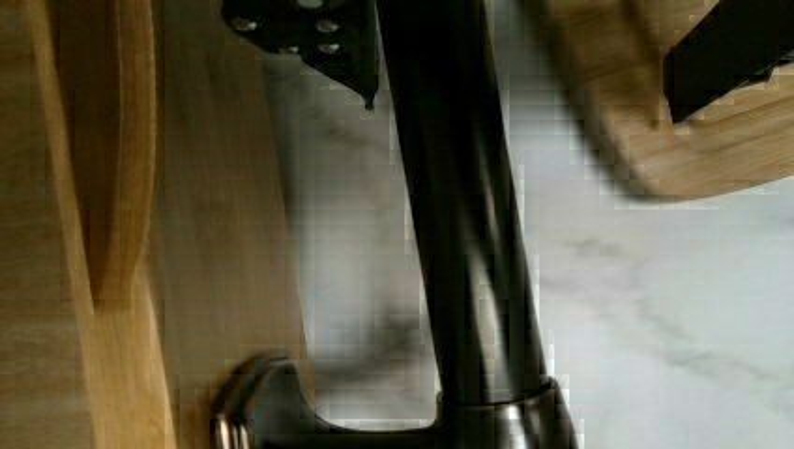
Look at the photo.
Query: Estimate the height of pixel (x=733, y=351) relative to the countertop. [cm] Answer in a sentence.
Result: Pixel (x=733, y=351) is 0.0 cm above the countertop.
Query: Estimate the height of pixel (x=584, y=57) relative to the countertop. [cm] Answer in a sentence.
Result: Pixel (x=584, y=57) is 1.7 cm above the countertop.
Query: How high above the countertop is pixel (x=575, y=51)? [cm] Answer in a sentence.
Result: Relative to the countertop, the height of pixel (x=575, y=51) is 1.6 cm.
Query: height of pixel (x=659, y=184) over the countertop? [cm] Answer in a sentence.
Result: Measured up from the countertop, pixel (x=659, y=184) is at 1.6 cm.
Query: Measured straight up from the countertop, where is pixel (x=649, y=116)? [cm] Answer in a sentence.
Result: Pixel (x=649, y=116) is 1.7 cm above the countertop.
